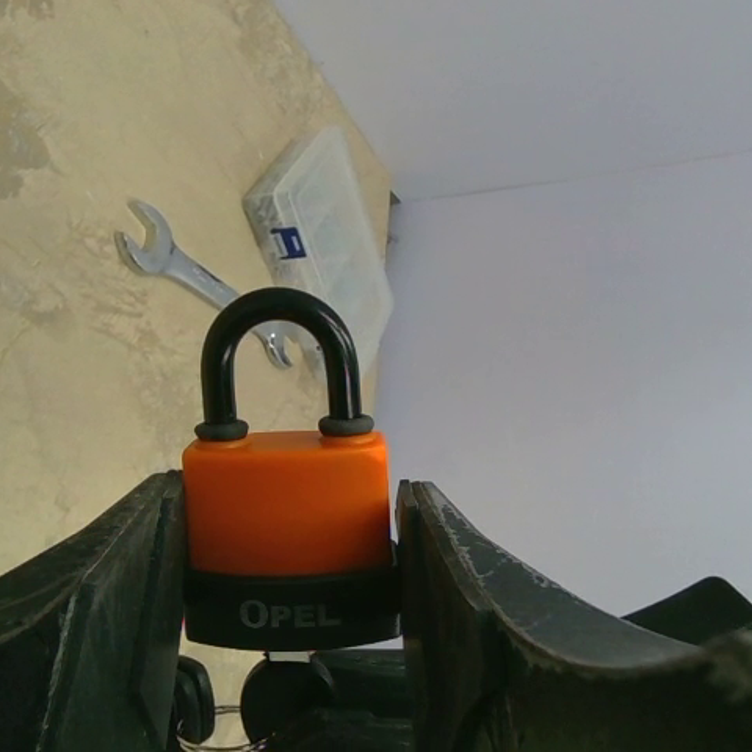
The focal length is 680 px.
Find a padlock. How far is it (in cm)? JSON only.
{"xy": [292, 563], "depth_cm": 12.5}
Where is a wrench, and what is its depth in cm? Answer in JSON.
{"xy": [159, 257], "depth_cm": 43.6}
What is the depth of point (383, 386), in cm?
84.5
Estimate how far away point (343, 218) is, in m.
0.618
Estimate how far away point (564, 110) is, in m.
0.698
